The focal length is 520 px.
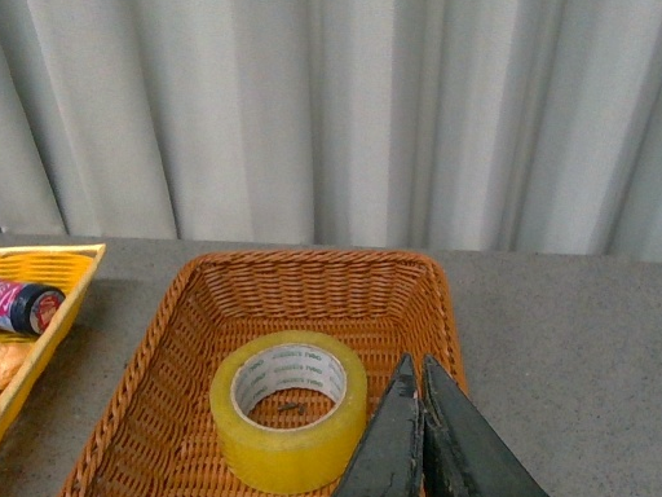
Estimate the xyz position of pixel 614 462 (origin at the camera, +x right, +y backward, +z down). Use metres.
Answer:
(0.214, -0.372, 0.162)

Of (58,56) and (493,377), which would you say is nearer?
(493,377)

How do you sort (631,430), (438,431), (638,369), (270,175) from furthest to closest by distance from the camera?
(270,175) > (638,369) > (631,430) > (438,431)

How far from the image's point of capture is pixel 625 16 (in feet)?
1.560

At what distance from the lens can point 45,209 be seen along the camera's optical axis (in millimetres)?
648

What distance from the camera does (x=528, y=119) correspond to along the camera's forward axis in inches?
22.35

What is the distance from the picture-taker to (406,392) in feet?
0.274

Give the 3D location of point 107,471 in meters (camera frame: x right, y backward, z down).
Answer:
(-0.136, -0.320, 0.136)

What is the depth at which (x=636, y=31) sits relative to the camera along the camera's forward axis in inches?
18.72

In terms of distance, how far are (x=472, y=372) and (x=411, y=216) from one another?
0.241m

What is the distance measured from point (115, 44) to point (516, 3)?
0.392 metres

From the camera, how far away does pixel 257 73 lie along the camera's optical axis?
20.64 inches

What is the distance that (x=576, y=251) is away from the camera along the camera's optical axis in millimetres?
621

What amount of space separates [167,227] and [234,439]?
0.382m

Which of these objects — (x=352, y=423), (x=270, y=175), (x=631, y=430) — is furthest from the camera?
(x=270, y=175)

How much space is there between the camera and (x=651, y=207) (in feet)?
1.978

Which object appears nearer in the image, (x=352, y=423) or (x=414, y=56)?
(x=352, y=423)

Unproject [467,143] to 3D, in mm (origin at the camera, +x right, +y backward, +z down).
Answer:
(154, -573, -119)

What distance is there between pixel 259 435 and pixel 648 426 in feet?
1.023

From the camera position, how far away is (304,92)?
55.2cm

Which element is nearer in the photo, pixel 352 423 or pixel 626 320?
pixel 352 423

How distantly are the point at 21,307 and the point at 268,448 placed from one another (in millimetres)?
283
